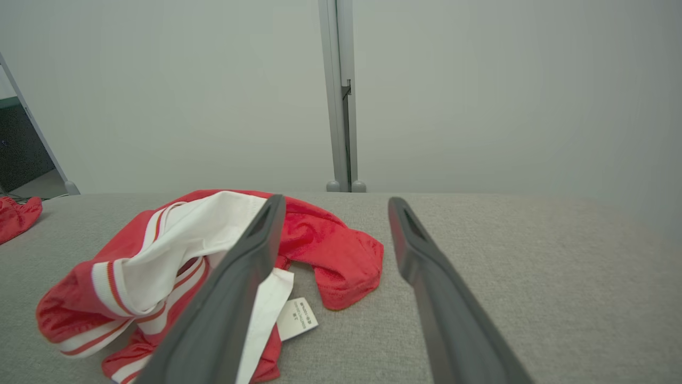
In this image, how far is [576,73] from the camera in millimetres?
506

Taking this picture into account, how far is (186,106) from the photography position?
685 mm

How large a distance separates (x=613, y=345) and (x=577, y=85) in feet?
1.825

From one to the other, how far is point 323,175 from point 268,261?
63.3cm

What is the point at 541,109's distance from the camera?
1.801 feet

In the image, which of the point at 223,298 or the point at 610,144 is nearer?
the point at 223,298

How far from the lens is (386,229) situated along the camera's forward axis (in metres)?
0.315

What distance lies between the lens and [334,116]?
2.099 ft

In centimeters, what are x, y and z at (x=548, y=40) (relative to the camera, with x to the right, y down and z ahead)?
(41.0, -28.9, 49.1)

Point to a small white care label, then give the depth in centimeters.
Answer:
(298,318), 20.1 centimeters

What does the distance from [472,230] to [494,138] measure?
390 millimetres

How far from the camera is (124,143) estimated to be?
775 millimetres

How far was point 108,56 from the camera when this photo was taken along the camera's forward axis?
0.655 meters

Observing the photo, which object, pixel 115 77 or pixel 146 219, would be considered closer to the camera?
pixel 146 219

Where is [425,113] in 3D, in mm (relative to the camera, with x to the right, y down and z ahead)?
(199, -172, 597)

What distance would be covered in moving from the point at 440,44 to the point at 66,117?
1.085m

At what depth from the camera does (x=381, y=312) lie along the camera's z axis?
0.212 m
